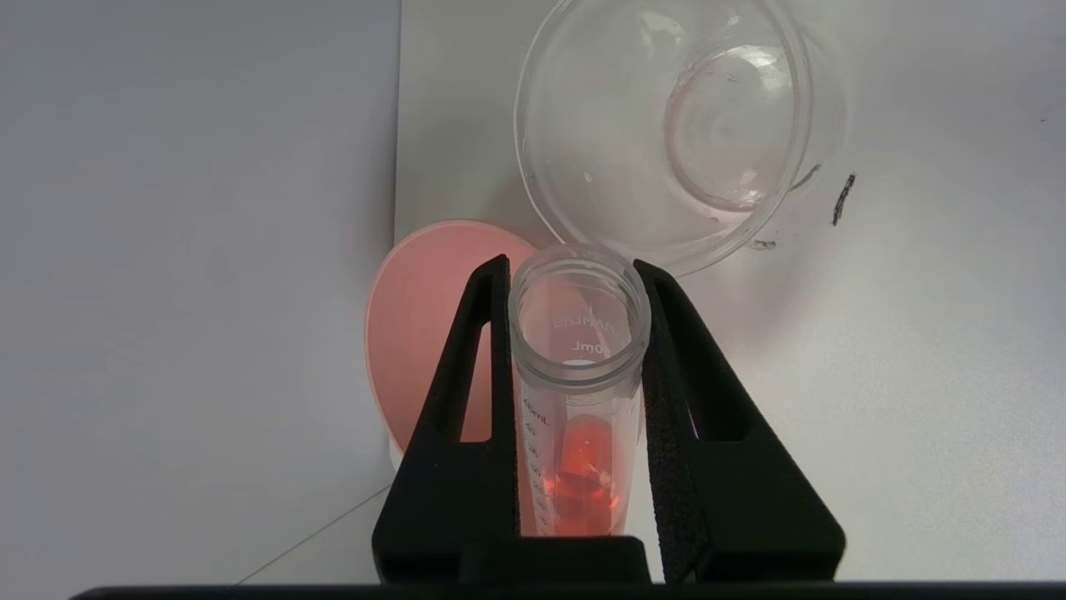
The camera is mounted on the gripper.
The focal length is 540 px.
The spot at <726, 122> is 0 cm above the tabletop.
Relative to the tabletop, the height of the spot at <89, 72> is 16 cm.
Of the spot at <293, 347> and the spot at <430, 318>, the spot at <430, 318> is lower.
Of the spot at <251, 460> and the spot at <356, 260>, the spot at <251, 460> is higher.
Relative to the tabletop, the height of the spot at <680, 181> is 0 cm.
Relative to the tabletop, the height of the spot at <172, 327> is 14 cm.
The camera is 24 cm above the tabletop.
